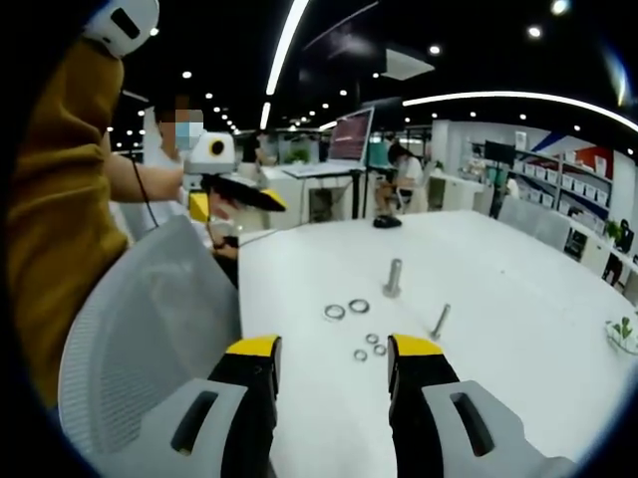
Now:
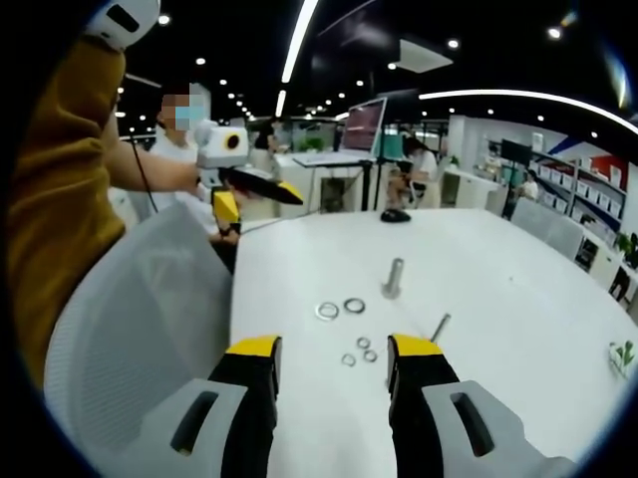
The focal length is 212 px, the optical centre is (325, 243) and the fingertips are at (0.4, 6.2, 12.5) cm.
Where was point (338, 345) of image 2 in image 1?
[345, 344]
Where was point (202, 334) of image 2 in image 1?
[208, 347]
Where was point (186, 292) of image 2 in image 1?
[187, 308]
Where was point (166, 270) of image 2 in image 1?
[164, 285]
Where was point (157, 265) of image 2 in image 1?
[154, 280]
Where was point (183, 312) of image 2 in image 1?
[184, 327]
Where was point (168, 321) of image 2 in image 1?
[172, 335]
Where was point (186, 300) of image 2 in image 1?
[187, 315]
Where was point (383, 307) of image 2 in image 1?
[386, 305]
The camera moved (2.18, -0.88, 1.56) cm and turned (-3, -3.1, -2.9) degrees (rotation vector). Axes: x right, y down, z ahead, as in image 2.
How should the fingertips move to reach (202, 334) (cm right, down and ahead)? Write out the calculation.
In image 1: (208, 347)
Lens distortion: too large to triangulate
Depth by eye ≈ 23.0 cm
Right of the camera ≈ -16.4 cm
Down from the camera ≈ 12.1 cm
From the fingertips = (right, down, depth) - fingertips = (-16.4, 12.1, 23.0) - (0.4, 6.2, 12.5) = (-16.8, 5.9, 10.5) cm
Is that point where the fingertips would close? no
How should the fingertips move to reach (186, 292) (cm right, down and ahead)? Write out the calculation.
In image 1: (187, 308)
Lens distortion: too large to triangulate
Depth by eye ≈ 24.4 cm
Right of the camera ≈ -19.4 cm
Down from the camera ≈ 6.8 cm
From the fingertips = (right, down, depth) - fingertips = (-19.4, 6.8, 24.4) - (0.4, 6.2, 12.5) = (-19.8, 0.6, 11.9) cm
Is that point where the fingertips would close? no
